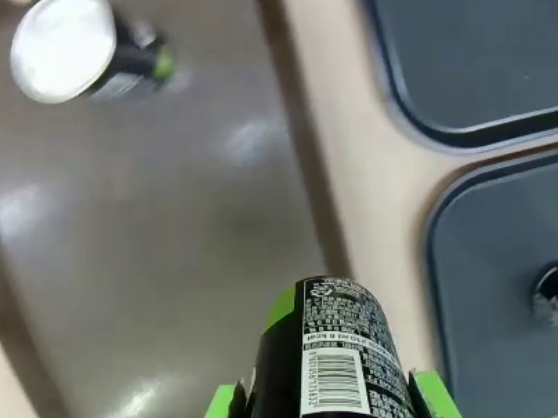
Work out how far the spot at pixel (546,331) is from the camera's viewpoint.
36.8 centimeters.
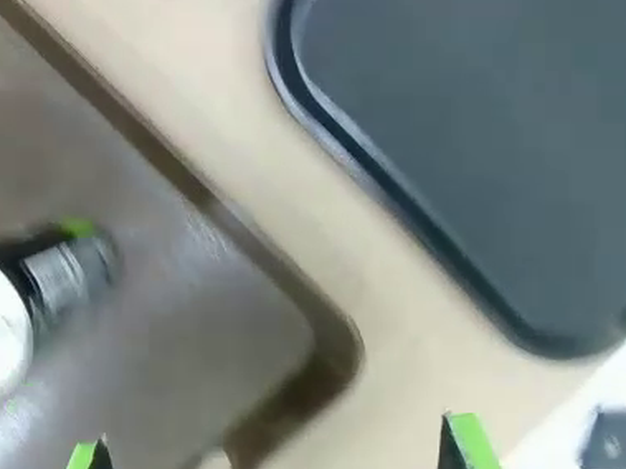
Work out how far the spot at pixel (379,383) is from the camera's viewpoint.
30.9 centimeters.
